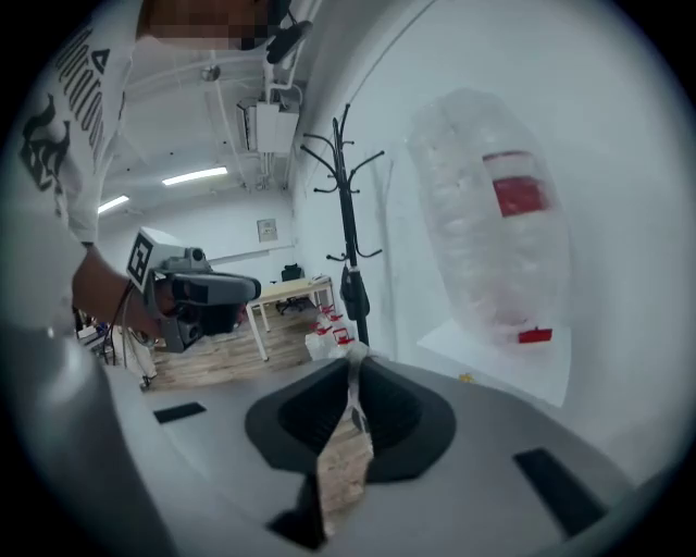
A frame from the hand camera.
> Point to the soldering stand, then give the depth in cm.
I can't answer that: there isn't a soldering stand in the photo.
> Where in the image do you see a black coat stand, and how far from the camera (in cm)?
x=349, y=235, 72 centimetres
